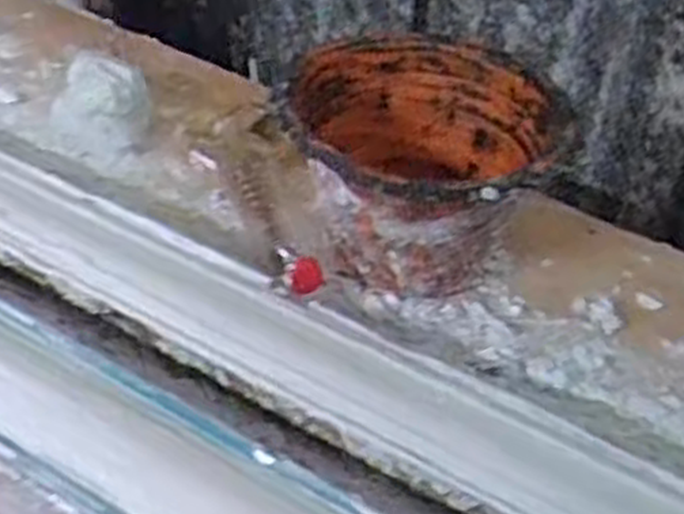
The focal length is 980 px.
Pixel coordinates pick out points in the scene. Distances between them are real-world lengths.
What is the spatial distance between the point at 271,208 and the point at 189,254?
12.3cm

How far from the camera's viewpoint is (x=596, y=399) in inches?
32.03

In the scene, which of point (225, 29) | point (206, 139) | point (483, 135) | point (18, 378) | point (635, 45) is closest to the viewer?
point (18, 378)

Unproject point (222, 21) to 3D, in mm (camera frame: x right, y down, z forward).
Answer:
(-221, -436, 1803)

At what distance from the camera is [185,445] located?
2.238 feet

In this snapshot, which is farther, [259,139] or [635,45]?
[635,45]

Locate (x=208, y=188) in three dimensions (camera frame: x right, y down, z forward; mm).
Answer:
(-136, -70, 993)

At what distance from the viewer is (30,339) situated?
0.735m

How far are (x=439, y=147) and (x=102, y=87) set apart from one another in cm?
35.5

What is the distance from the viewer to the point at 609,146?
148.0 cm

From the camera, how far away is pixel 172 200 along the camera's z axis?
39.16 inches

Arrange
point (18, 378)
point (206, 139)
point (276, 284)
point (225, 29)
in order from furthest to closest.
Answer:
point (225, 29) > point (206, 139) > point (276, 284) > point (18, 378)

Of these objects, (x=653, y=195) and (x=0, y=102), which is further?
(x=653, y=195)

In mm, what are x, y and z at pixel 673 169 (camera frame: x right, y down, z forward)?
(471, -125, 1386)

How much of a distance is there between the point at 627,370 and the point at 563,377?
6.3 centimetres

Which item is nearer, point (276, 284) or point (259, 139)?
point (276, 284)

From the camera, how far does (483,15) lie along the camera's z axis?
1.500 m

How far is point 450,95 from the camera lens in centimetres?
95.3

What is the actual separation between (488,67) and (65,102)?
1.499 ft

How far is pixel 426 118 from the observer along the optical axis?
97.9 centimetres

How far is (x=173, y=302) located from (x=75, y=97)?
37.2 centimetres

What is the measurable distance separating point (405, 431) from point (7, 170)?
0.452 metres

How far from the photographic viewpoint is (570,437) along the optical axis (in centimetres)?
70.0
